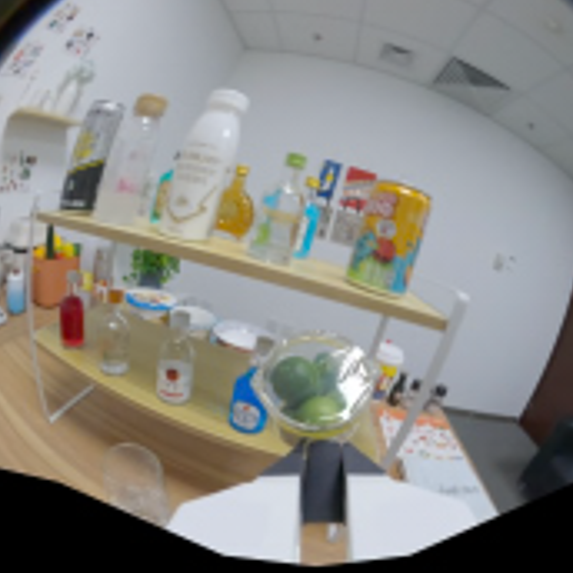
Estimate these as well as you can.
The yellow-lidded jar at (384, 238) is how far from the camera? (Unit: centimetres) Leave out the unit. 22
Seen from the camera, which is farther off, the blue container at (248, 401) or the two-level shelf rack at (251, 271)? blue container
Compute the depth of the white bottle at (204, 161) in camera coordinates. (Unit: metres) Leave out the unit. 0.23
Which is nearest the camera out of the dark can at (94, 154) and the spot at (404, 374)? dark can at (94, 154)
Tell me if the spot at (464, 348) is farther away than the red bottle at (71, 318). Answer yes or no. Yes.
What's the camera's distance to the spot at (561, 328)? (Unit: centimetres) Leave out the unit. 181
